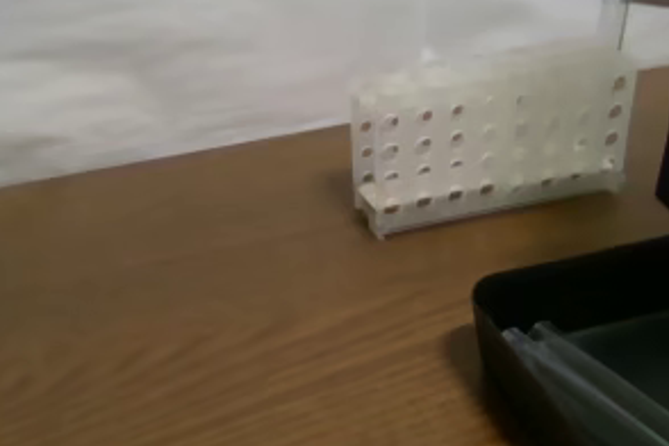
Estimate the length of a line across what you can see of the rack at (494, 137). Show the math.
True size ≈ 19.0 cm
Edge pixels: (351, 147), (632, 90)
Size in the image = √((632 − 351)² + (147 − 90)²) = 287 px
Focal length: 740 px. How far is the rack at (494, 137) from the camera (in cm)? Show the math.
Distance from the camera = focal length × true size / size in the image = 740 × 19.0 / 287 = 49.0 cm
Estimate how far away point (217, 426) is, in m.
0.353
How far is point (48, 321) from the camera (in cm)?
44.5
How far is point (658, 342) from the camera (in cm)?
36.7
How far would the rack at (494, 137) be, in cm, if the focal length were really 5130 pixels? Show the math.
Distance from the camera = focal length × true size / size in the image = 5130 × 19.0 / 287 = 339.6 cm
